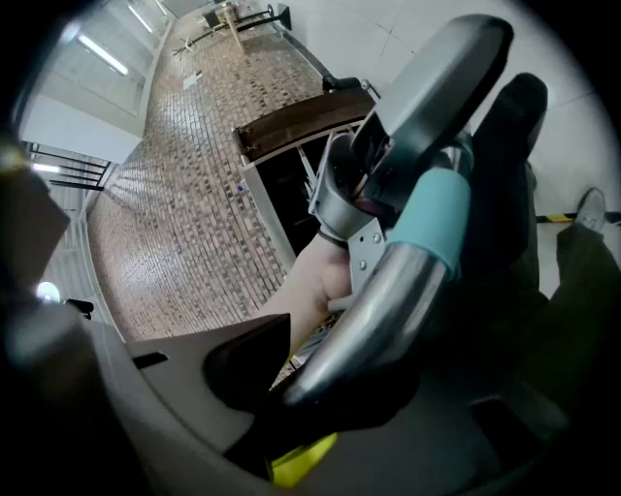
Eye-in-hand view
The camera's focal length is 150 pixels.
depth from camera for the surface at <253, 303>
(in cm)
It's about 125.1 centimeters away.

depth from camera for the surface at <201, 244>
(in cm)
It's about 115.8 centimeters away.

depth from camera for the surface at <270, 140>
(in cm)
It's about 63.3 centimeters away.

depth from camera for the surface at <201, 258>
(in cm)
It's about 117.9 centimeters away.

